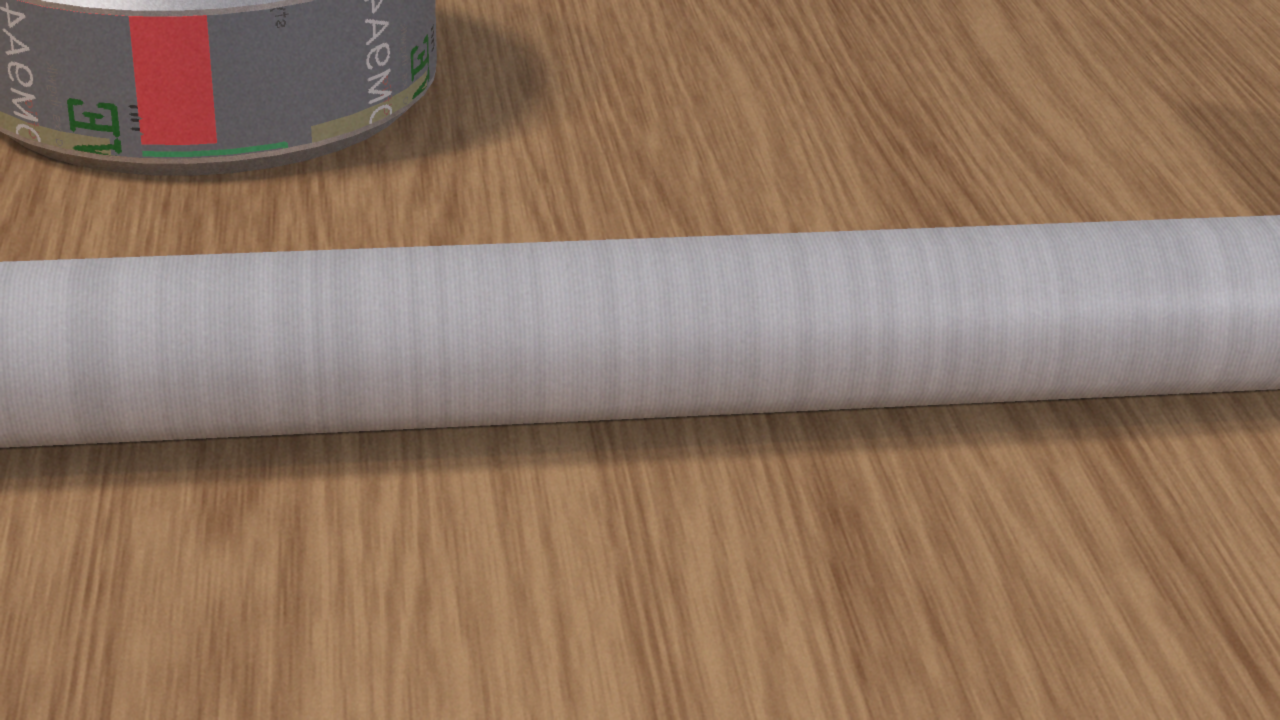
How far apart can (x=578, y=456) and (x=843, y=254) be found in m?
0.045

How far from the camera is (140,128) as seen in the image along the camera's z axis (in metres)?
0.367

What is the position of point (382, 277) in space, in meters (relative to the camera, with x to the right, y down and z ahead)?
(-0.034, -0.011, 0.289)

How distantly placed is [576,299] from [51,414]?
69mm

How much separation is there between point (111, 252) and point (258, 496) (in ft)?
0.257

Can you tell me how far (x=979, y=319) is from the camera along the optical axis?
295mm

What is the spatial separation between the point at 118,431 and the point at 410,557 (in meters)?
0.044

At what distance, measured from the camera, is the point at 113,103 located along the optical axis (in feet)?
1.198

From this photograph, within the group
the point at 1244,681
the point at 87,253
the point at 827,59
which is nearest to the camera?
the point at 1244,681

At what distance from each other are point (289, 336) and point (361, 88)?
0.340 feet

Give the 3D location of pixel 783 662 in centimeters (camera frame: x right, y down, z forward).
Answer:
(1.7, 3.5, 25.9)

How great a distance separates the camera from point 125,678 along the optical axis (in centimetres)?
25.4

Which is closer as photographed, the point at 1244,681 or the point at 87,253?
the point at 1244,681

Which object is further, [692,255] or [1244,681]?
[692,255]

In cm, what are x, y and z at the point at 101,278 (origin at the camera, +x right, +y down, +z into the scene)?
(-7.0, -1.1, 28.6)

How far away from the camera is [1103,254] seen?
0.984 ft

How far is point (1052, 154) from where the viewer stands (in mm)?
390

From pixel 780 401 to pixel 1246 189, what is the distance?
0.399 ft

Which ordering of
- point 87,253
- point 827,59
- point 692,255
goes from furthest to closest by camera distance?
point 827,59 → point 87,253 → point 692,255

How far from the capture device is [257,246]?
1.156ft

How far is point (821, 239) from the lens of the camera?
0.300 m

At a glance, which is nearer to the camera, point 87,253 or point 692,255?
point 692,255

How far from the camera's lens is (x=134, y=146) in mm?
369
